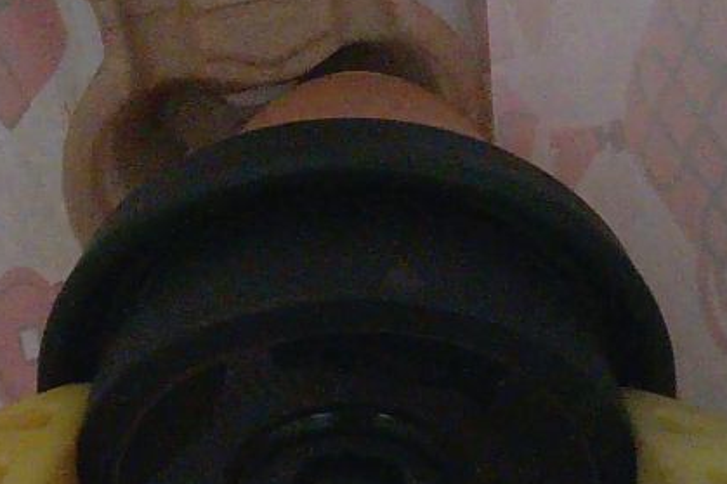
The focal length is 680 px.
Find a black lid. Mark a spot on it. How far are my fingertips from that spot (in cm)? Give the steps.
Where the fingertips would meet: pixel (358, 427), depth: about 9.4 cm
Black lid: pixel (358, 335), depth: about 6.9 cm
Ahead = object depth - fingertip depth = 6.9 - 9.4 = -2.5 cm
Right of the fingertips: about 0.0 cm
Down from the fingertips: about -1.8 cm
Total distance = sqrt(ahead^2 + right^2 + down^2) = sqrt((-2.5)^2 + 0.0^2 + (-1.8)^2) = 3.1 cm
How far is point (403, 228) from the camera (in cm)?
7.3
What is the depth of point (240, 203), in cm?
7.6
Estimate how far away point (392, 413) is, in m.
0.072
